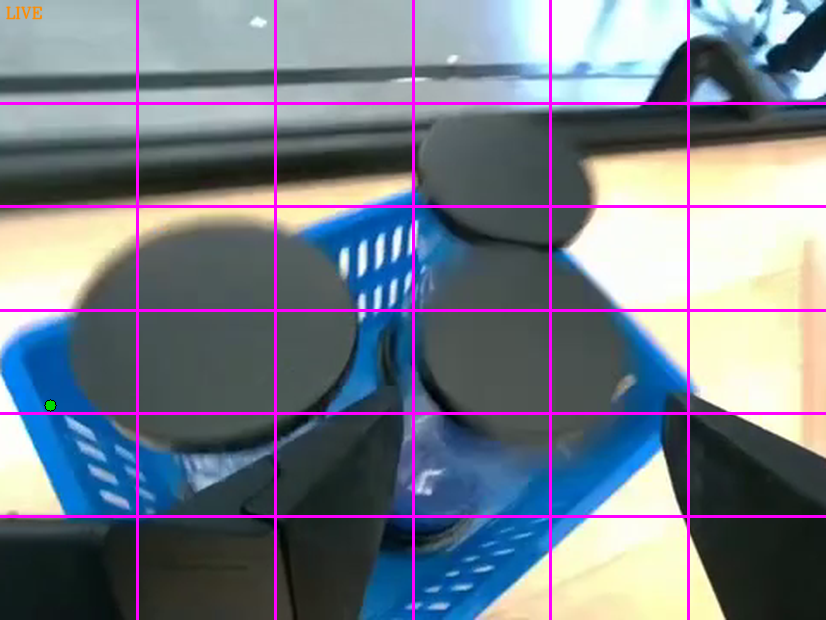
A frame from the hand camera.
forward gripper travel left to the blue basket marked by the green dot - 0.5 in
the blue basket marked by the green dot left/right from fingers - Left by 4.2 in
